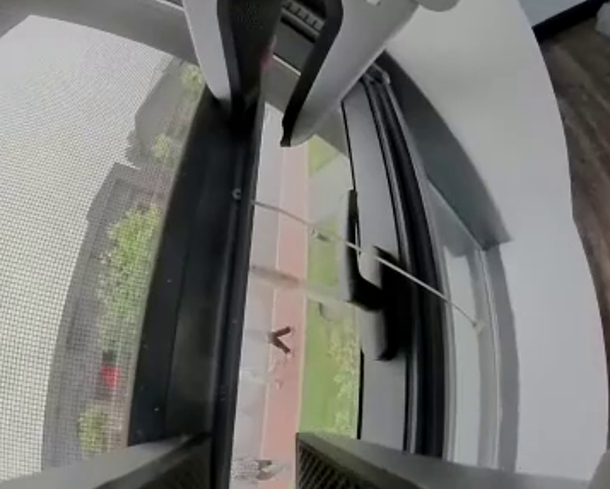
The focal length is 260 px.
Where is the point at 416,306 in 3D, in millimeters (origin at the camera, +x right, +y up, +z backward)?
(113, -58, -254)

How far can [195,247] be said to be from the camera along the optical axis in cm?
10.0

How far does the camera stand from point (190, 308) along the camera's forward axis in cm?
8.9

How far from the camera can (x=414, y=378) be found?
22.0 centimetres

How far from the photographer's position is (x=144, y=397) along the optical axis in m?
0.07

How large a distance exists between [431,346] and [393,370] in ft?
0.14

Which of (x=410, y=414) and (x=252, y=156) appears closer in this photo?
(x=252, y=156)

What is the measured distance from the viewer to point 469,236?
89.5cm

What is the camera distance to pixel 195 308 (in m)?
0.09

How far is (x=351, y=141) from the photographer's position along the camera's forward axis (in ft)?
1.38

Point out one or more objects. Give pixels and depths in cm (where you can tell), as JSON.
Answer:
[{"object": "dark latch", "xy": [376, 306], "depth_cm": 24.6}, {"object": "thin pull cord", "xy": [398, 269]}]

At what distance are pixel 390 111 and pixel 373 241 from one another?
0.21 metres

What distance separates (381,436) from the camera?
0.21 m

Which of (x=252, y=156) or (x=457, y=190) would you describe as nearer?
(x=252, y=156)

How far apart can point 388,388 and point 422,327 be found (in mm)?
70

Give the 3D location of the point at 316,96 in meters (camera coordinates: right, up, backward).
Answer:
(0.008, 0.074, -0.128)

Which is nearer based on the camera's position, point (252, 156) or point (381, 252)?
point (252, 156)

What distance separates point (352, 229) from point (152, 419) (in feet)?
0.78
